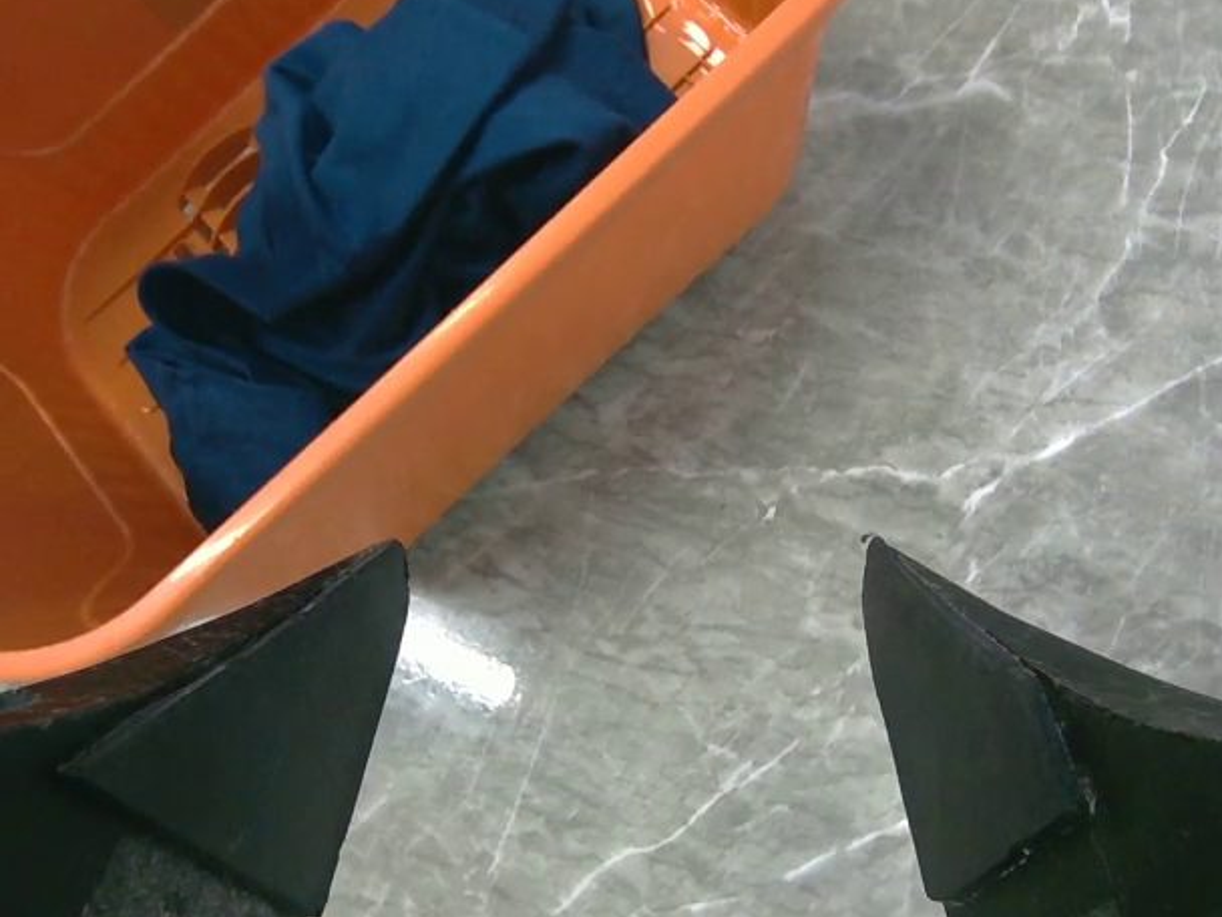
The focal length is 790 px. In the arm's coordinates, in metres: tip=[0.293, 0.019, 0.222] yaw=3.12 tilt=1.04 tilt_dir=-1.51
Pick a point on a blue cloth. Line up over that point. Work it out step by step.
Blue cloth: at (427, 135)
Where the gripper would land: (719, 578)
Offset right in the image ≈ -0.094 m
Offset up in the image ≈ 0.155 m
Image right, in the arm's axes = (cos(yaw), sin(yaw)) = (cos(3.12), sin(3.12)) = (-1.000, 0.022)
Image up, in the arm's axes = (-sin(yaw), cos(yaw)) = (-0.022, -1.000)
Move = offset right × image right + offset up × image up = -0.094 × (-1.000, 0.022) + 0.155 × (-0.022, -1.000) = (0.091, -0.157) m
Target = tip + move = (0.293, 0.019) + (0.091, -0.157) = (0.384, -0.138) m
Length of the move = √(0.091² + (-0.157)²) = 0.181 m
Lined up already (within 0.02 m)? 0.181 ≥ 0.02, so no
